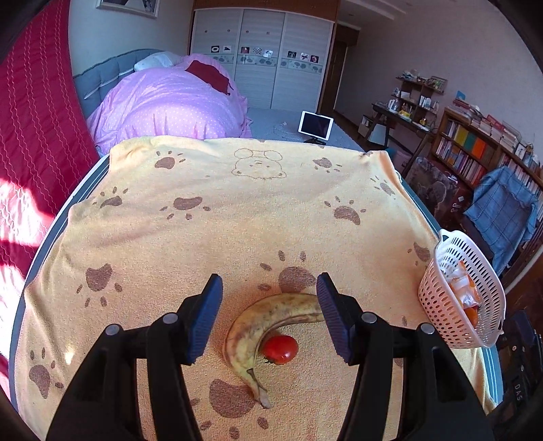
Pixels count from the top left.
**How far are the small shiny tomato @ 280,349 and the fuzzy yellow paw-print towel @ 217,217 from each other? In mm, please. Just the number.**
177

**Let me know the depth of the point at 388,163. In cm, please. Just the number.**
44.5

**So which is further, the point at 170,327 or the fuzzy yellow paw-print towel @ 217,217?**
fuzzy yellow paw-print towel @ 217,217

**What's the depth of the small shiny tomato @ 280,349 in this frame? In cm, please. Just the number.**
15.1

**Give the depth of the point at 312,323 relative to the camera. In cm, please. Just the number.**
19.2

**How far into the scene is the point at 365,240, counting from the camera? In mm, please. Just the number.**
281

